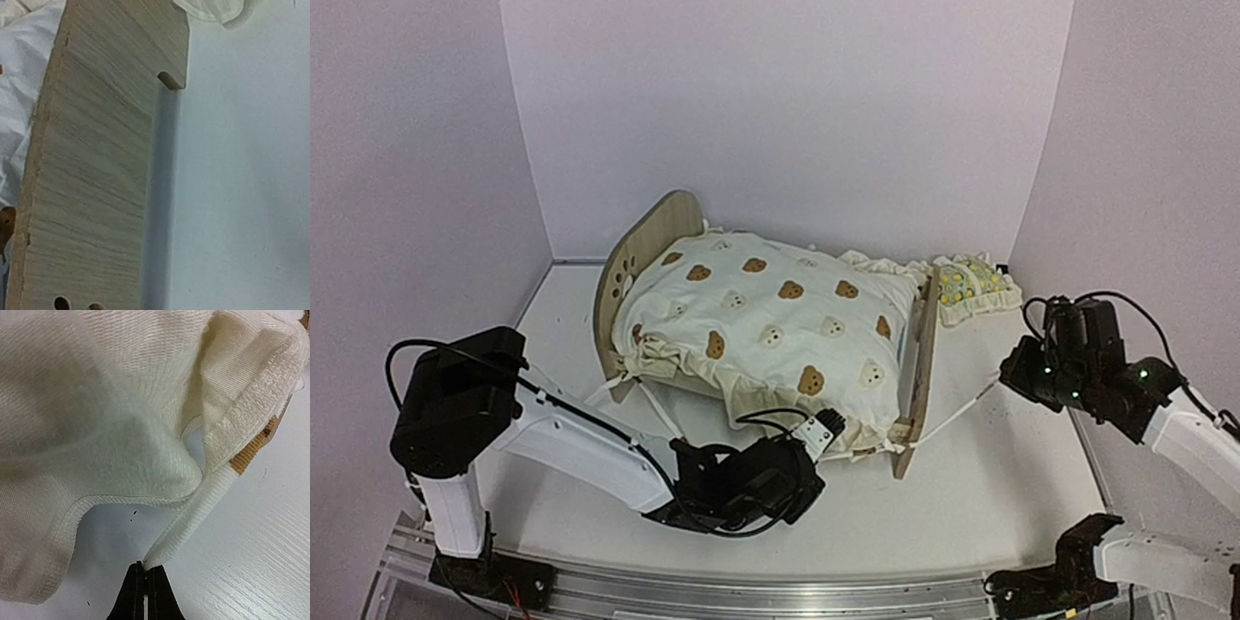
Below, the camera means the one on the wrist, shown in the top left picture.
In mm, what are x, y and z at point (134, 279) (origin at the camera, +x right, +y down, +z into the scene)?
(-15, 82, 251)

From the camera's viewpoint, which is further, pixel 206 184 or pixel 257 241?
pixel 206 184

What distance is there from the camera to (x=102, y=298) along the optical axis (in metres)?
0.220

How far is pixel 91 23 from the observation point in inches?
9.72

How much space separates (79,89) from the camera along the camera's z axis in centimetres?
23.0

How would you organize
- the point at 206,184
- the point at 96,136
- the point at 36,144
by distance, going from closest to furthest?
the point at 36,144 < the point at 96,136 < the point at 206,184

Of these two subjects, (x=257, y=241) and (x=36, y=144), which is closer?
(x=36, y=144)

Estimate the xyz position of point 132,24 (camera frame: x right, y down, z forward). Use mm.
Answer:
(-19, -100, 293)

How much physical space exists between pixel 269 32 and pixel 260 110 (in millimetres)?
81

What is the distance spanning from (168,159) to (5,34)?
0.171 meters

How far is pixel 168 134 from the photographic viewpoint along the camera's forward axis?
0.351 m

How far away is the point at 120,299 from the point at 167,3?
26.1 cm

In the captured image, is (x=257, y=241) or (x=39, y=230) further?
(x=257, y=241)

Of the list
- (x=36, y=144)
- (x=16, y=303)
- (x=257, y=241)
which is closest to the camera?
(x=16, y=303)

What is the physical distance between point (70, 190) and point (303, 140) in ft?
0.577

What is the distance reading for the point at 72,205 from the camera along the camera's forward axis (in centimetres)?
21.3

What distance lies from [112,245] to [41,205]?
0.062m

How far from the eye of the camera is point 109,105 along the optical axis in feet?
0.836

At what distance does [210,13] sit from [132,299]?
0.884 ft

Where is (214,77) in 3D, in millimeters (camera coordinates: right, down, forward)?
(53, -71, 349)

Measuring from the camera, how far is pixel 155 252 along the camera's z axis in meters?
0.315

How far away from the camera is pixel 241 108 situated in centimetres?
32.2

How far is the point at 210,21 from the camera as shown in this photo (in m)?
0.376
